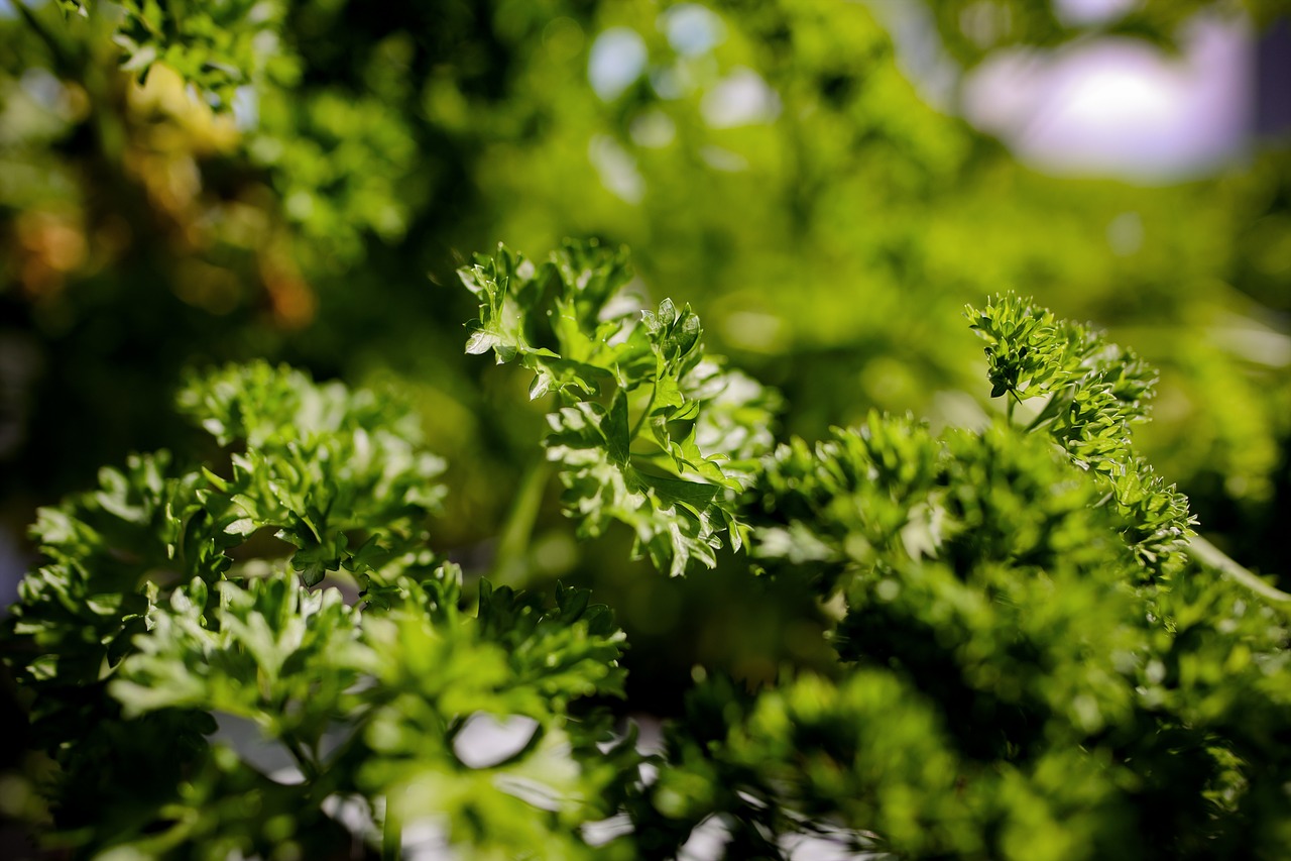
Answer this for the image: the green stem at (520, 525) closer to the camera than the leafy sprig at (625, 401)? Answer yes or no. no
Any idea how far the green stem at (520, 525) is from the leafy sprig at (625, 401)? 48 mm
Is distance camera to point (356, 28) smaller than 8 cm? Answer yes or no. no
